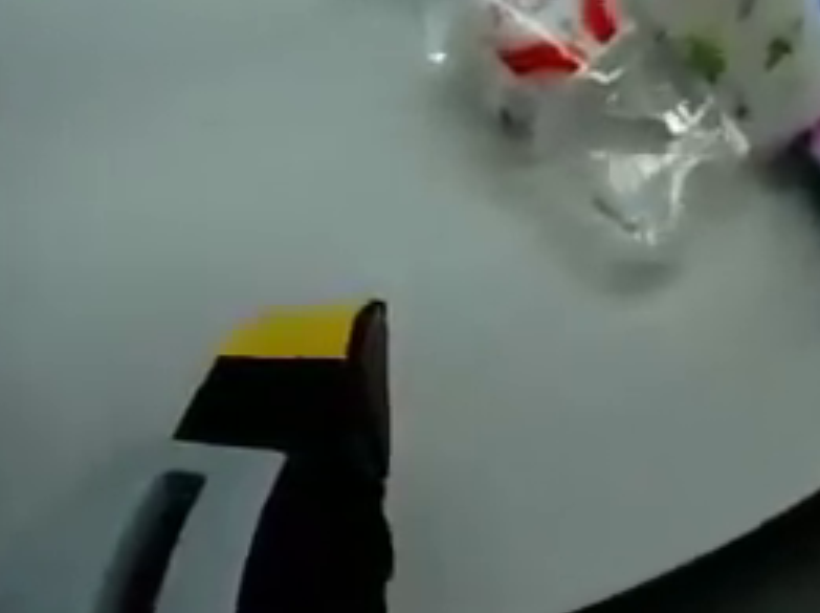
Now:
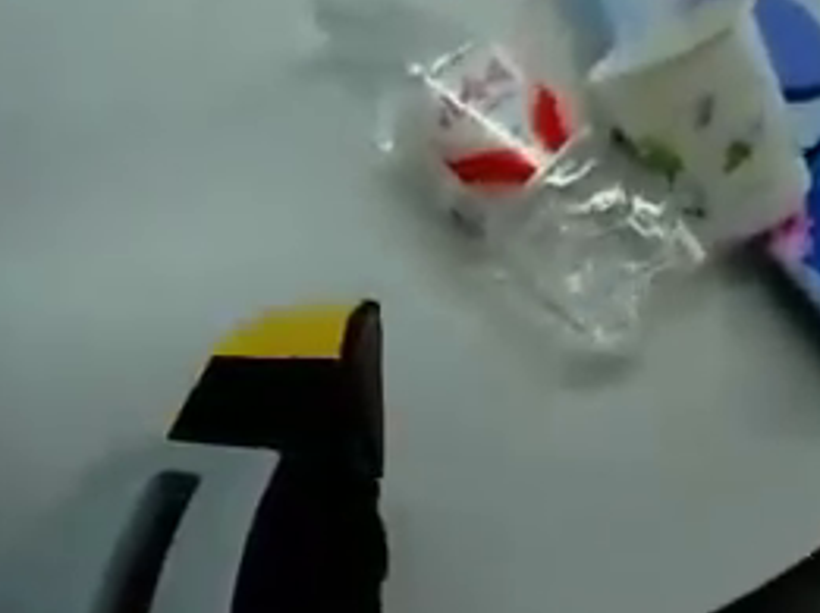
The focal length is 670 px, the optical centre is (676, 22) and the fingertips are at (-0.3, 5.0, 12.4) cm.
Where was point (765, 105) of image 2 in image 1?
[804, 2]
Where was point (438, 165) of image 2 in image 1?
[490, 60]
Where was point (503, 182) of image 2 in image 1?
[554, 73]
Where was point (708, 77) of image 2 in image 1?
out of view
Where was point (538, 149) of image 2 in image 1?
[588, 42]
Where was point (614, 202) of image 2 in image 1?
[659, 98]
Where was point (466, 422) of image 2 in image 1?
[505, 337]
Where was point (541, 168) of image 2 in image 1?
[589, 61]
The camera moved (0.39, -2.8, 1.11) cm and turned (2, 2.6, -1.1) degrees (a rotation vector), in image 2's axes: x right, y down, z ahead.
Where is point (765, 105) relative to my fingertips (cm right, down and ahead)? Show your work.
In image 1: (804, 2)
Lens distortion: small
With the camera's turn undone = (804, 2) rotated by (-2, -2.6, 1.1) degrees = (773, 28)
Parallax in y = 28 − 105 = -77 px
Pixels from centre = 28 − 22 = 6 px
Depth = (focal length × move down − pixels from centre × move ahead) / parallax = (670 × (-2.8) − 6 × 1.11) / (-77) = (-1876 − 6.66) / (-77) = -1882.66 / (-77) = 24.5 cm
Right of the camera = (x − centre x) × depth / focal length = (765 − 676) × 24.5 / 670 = 3.3 cm
Down from the camera = (y − centre y) × depth / focal length = (105 − 22) × 24.5 / 670 = 3.0 cm
From the fingertips = (right, down, depth) − fingertips = (3.3, 3.0, 24.5) − (-0.3, 5.0, 12.4) = (3.6, -2.0, 12.1) cm
Between the fingers? no
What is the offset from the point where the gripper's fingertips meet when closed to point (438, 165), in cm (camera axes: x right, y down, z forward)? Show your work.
In image 1: (490, 60)
Lens distortion: too large to triangulate
Estimated depth ≈ 21.0 cm
Right of the camera ≈ -8.0 cm
Down from the camera ≈ 4.8 cm
From the fingertips = (right, down, depth) − fingertips = (-8.0, 4.8, 21.0) − (-0.3, 5.0, 12.4) = (-7.7, -0.2, 8.6) cm
Between the fingers? no
